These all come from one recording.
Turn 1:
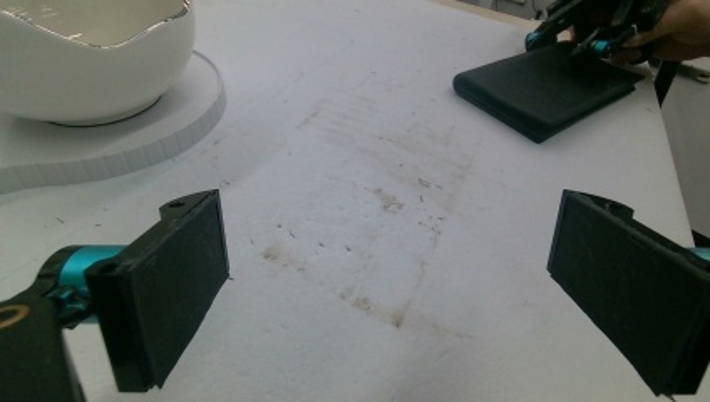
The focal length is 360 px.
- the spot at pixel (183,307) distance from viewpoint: 0.078 m
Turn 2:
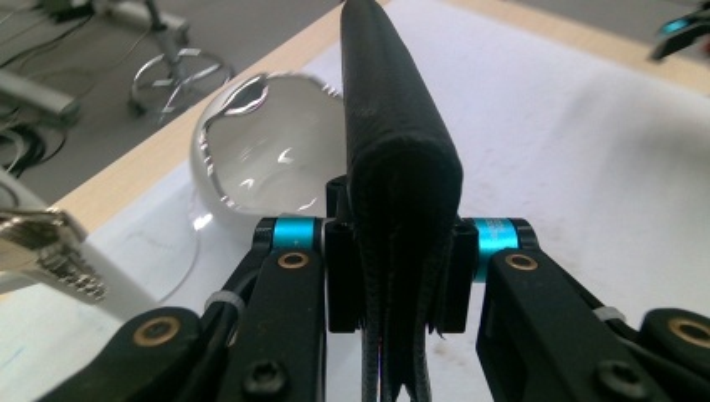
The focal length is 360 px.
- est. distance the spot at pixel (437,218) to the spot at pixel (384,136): 0.019 m
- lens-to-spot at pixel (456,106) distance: 0.429 m
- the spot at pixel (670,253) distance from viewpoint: 0.326 m
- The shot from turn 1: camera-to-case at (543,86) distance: 0.318 m
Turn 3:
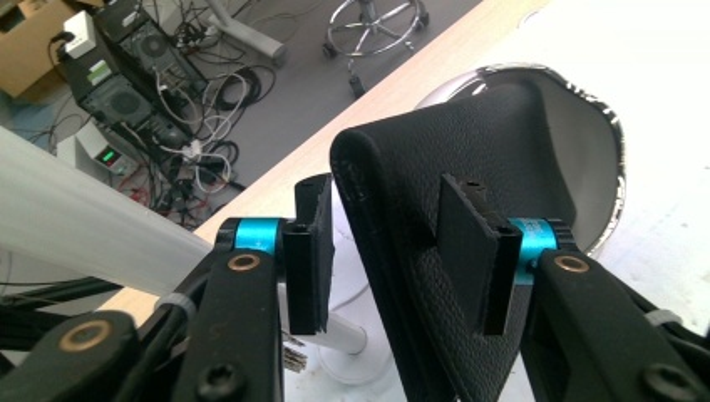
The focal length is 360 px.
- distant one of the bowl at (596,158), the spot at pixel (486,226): the bowl at (596,158)
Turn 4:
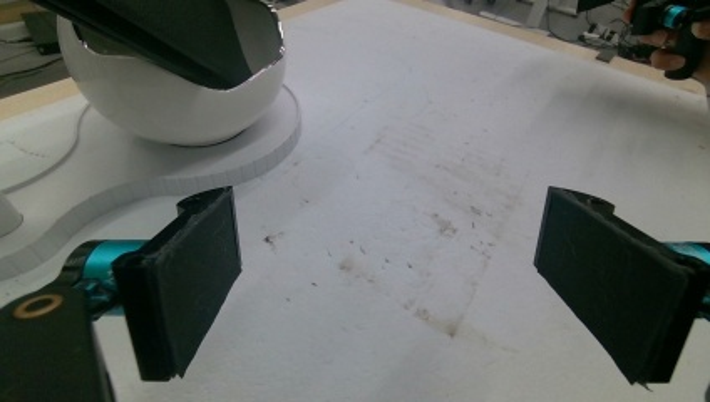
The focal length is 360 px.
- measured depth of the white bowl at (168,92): 0.203 m
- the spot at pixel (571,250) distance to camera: 0.088 m
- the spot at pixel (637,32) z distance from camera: 0.387 m
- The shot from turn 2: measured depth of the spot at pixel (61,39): 1.562 m
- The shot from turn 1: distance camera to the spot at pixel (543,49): 0.382 m
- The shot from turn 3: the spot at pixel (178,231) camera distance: 0.101 m
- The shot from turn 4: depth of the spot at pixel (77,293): 0.063 m
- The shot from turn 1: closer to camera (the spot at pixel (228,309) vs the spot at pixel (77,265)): the spot at pixel (77,265)
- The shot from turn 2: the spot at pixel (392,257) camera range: 0.074 m
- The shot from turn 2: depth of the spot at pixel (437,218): 0.070 m
